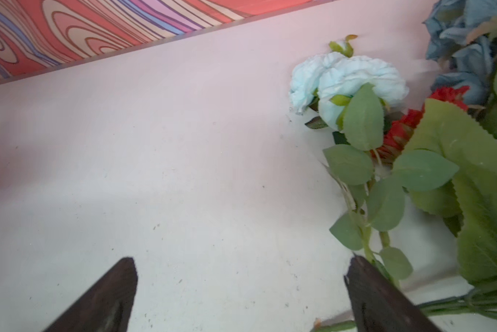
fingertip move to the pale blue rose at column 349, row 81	right by 10.1 cm, up by 2.4 cm and forward by 15.4 cm
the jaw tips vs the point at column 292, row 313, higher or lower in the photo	higher
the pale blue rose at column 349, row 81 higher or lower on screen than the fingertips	higher
